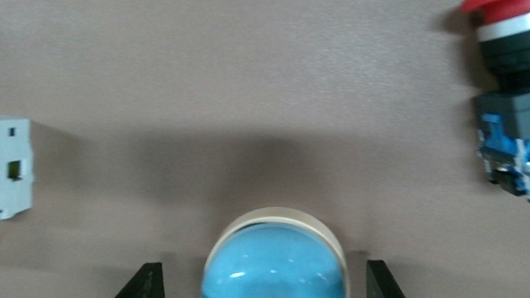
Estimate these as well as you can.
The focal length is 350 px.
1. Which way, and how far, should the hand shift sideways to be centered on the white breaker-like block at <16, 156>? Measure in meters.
Left: 0.109 meters
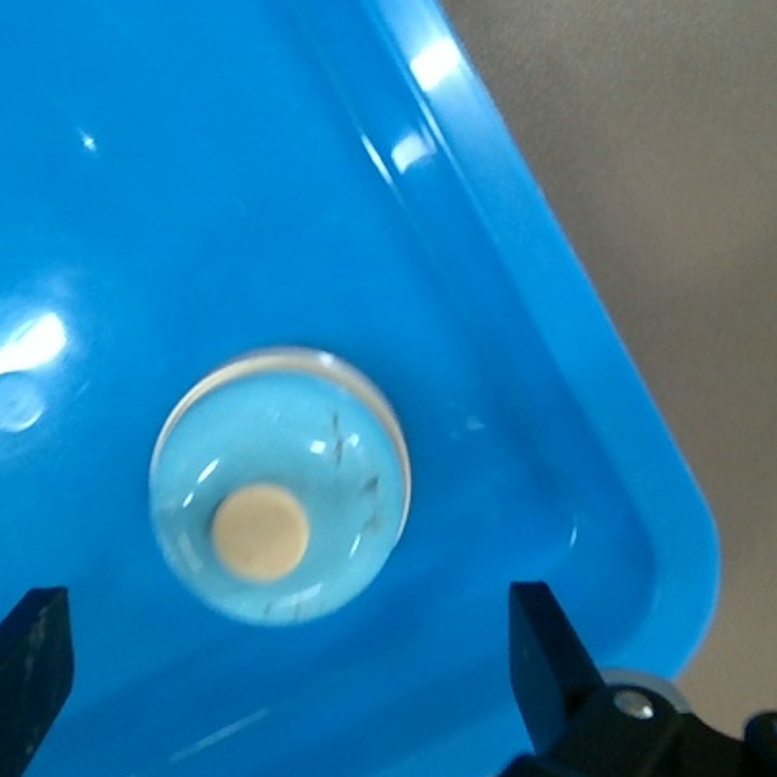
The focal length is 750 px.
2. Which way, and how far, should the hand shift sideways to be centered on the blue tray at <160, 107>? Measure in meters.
Left: 0.033 meters
